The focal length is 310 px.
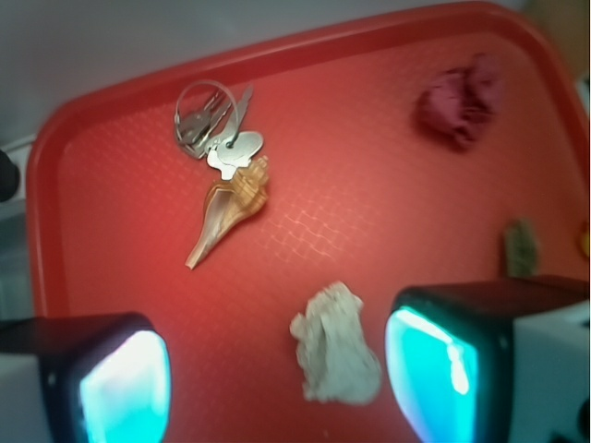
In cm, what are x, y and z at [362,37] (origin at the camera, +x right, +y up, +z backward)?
(5.7, 13.1, -20.5)

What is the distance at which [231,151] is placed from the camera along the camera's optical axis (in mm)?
206

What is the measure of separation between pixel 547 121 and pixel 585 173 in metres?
0.044

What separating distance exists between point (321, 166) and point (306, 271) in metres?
0.070

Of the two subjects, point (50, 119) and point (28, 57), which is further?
point (50, 119)

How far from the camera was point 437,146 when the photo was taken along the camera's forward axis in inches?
7.82

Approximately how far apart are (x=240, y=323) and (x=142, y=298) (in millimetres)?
68

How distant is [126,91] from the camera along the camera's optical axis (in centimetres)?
21.4

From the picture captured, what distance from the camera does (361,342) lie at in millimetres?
155

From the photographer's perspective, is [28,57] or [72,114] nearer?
[28,57]

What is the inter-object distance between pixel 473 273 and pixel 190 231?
183 mm

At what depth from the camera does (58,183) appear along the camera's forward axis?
8.54 inches

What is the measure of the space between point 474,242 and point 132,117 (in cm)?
25.1

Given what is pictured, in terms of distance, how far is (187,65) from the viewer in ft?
0.693

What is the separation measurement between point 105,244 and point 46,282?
46mm

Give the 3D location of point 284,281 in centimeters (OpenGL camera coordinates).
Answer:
(0.3, -3.5, -19.3)

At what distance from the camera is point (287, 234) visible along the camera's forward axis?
0.198 m

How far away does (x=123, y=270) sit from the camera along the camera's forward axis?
0.668 feet

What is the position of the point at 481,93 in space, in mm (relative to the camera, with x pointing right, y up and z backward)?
(111, 73, -159)

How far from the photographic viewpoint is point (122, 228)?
0.208 m
